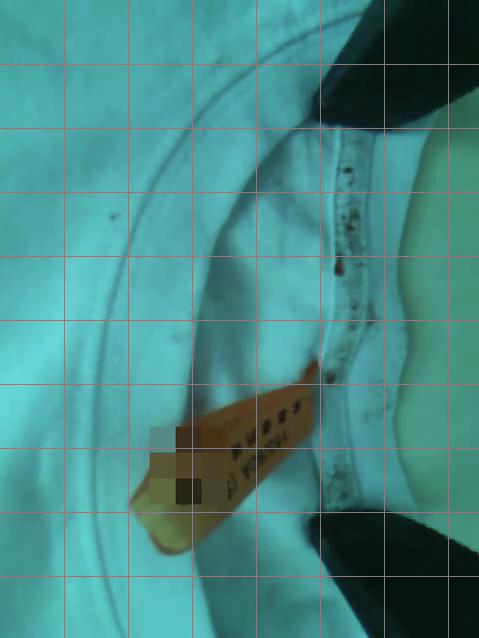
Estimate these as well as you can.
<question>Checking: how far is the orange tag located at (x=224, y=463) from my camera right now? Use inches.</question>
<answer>Roughly 3.8 in</answer>
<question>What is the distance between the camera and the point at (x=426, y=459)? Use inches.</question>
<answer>Roughly 5.3 in</answer>
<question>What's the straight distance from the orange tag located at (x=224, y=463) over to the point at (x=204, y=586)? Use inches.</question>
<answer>Roughly 1.2 in</answer>
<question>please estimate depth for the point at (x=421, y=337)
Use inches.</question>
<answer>Roughly 5.3 in</answer>
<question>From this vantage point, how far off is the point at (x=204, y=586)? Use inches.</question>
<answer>Roughly 4.2 in</answer>
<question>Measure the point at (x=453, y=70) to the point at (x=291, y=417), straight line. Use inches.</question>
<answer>Roughly 3.0 in</answer>
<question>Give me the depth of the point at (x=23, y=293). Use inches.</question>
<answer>Roughly 3.8 in</answer>
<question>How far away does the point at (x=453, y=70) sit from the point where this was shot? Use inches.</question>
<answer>Roughly 3.8 in</answer>
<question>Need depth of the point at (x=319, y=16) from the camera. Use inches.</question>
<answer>Roughly 4.7 in</answer>
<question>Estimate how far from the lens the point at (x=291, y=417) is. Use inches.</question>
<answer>Roughly 4.4 in</answer>
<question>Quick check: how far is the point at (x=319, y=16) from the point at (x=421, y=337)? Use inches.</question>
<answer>Roughly 3.4 in</answer>
